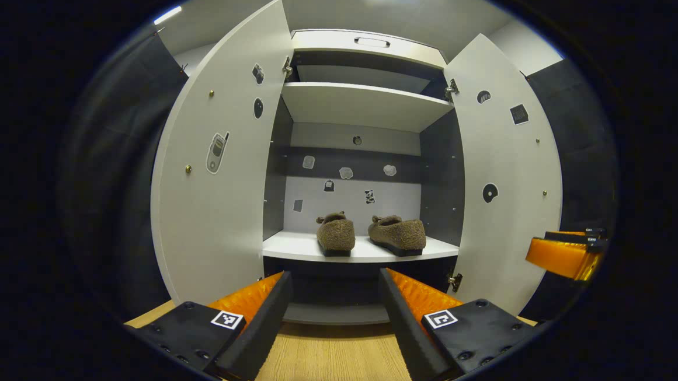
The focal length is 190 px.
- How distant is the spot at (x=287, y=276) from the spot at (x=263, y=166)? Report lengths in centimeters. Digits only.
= 28.6
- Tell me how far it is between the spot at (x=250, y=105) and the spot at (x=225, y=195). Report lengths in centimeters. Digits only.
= 17.4
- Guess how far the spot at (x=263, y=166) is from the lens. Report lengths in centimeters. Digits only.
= 36.0
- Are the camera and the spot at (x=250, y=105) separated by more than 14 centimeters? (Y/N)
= Y
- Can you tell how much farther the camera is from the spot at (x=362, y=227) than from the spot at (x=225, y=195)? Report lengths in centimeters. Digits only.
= 44.0
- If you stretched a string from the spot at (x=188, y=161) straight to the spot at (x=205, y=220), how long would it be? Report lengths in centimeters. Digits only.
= 8.0
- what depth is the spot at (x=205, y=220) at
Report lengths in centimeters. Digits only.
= 17.3
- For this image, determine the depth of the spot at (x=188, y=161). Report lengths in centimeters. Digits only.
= 13.9
